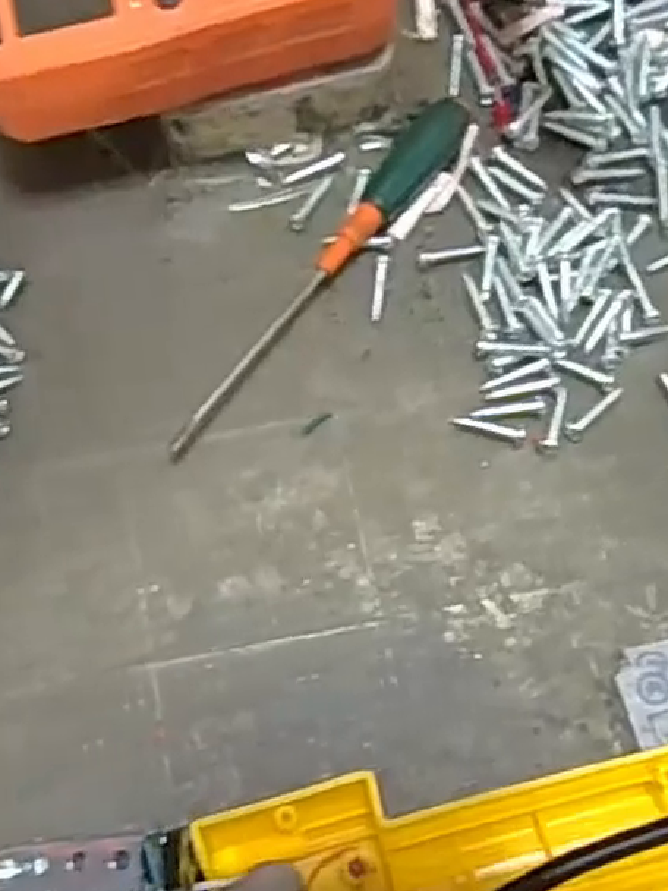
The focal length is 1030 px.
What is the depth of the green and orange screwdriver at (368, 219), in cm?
32.6
